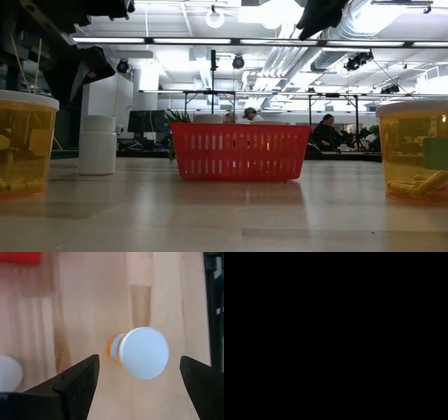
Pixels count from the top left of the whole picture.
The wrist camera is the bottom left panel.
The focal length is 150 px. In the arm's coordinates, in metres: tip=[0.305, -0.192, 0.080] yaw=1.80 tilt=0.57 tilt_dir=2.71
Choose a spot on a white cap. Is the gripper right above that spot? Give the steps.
White cap: at (143, 352)
Where the gripper would land: (131, 362)
Error right in the picture: about 0.011 m
Error up in the picture: about 0.009 m
Picture right, in the arm's axes = (cos(yaw), sin(yaw)) = (cos(1.80), sin(1.80)) = (-0.227, 0.974)
Picture up, in the arm's axes = (-sin(yaw), cos(yaw)) = (-0.974, -0.227)
Move = error right * picture right + error up * picture up = 0.011 * (-0.227, 0.974) + 0.009 * (-0.974, -0.227) = (-0.011, 0.009) m
Target = tip + move = (0.305, -0.192) + (-0.011, 0.009) = (0.294, -0.183) m
Distance to move = sqrt((-0.011)^2 + 0.009^2) = 0.014 m
Lined up (within 0.02 m)? 0.014 < 0.02, so yes
